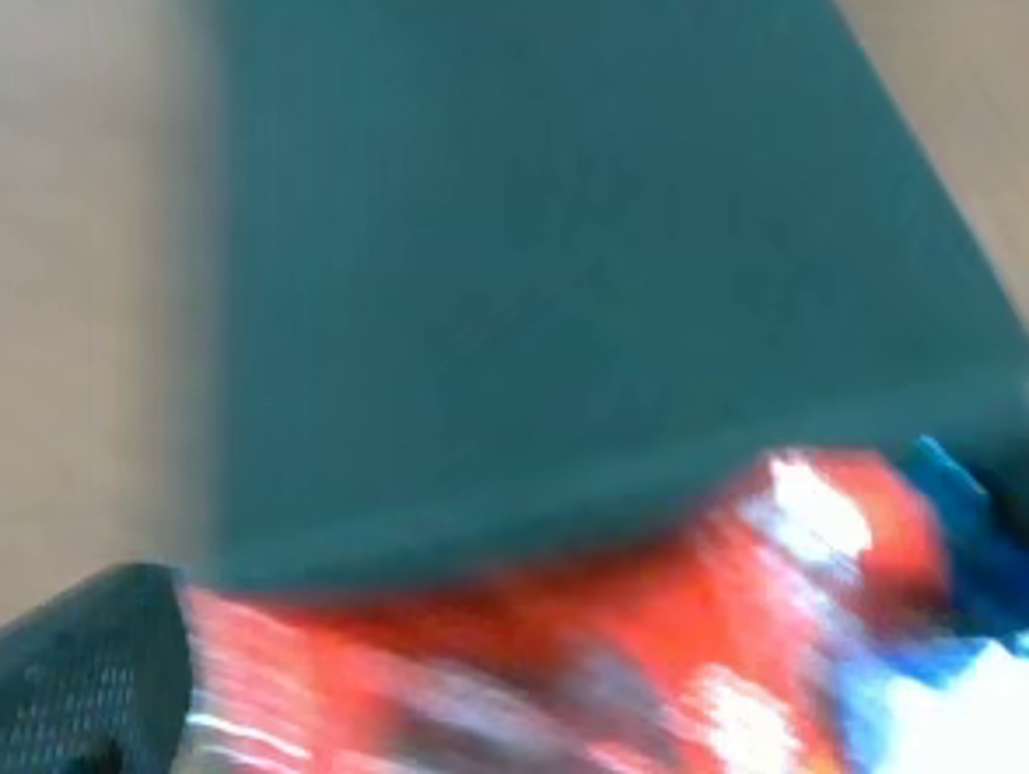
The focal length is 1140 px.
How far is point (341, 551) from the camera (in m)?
0.253
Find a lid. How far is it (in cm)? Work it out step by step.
Pixel: (607, 267)
Endpoints: (219, 239), (904, 133)
Apparent span = sqrt((904 - 219)**2 + (239 - 133)**2) = 693 px
Physical span ~ 20.2 cm
Depth = focal length * physical span / apparent span = 1140 * 20.2 / 693 = 33.2 cm
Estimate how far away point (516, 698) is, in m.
0.258
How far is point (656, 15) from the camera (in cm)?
38.6
